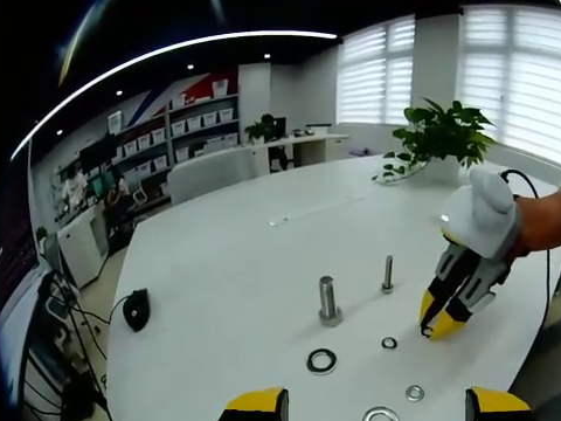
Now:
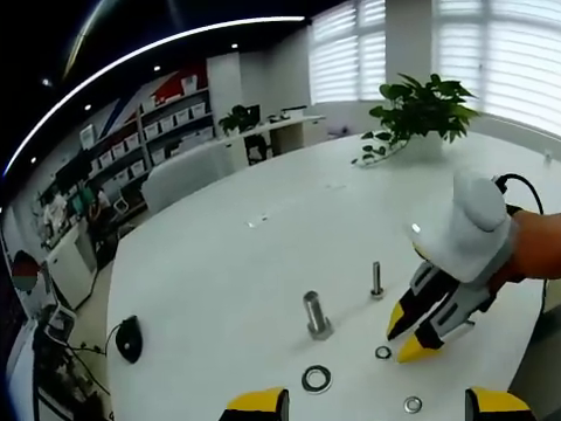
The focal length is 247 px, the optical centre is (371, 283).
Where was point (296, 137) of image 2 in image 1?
[318, 153]
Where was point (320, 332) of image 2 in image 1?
[330, 319]
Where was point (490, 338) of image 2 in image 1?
[494, 340]
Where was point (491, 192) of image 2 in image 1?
[501, 183]
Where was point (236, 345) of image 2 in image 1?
[246, 324]
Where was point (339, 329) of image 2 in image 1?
[348, 318]
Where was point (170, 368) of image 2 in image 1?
[174, 339]
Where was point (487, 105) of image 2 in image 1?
[506, 137]
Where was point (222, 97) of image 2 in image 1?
[250, 106]
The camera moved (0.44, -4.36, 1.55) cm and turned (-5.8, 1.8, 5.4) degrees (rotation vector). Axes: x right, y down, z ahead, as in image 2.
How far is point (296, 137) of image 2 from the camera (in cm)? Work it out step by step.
In image 1: (318, 153)
Lens distortion: too large to triangulate
Depth ≈ 287.2 cm
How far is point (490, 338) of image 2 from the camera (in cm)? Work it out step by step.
In image 1: (494, 340)
Lens distortion: too large to triangulate
Depth ≈ 30.2 cm
